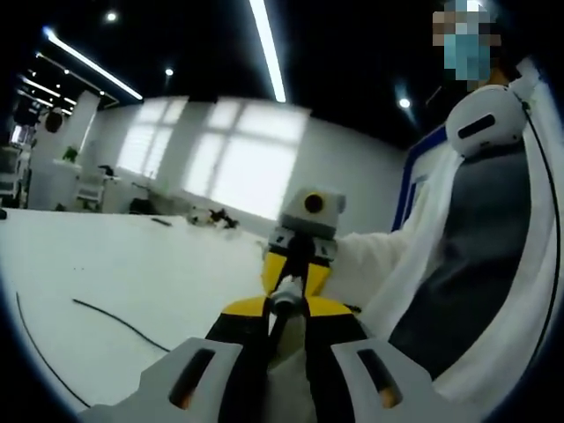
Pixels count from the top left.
### For this image, determine the depth of the surface at (281, 201).
Somewhere near 2.54m.

### Which one is closer to the lens, the surface at (195, 263) or the surface at (397, 179), in this image?
The surface at (195, 263) is the nearer one.

### Quick one: depth of the surface at (287, 299)?
Its depth is about 0.11m.

### In this photo, does the surface at (165, 208) lie less than 1.1m from the point the shot was taken from?
no

### how far away is the surface at (304, 113) from the surface at (195, 263)
Looks like 2.56m.

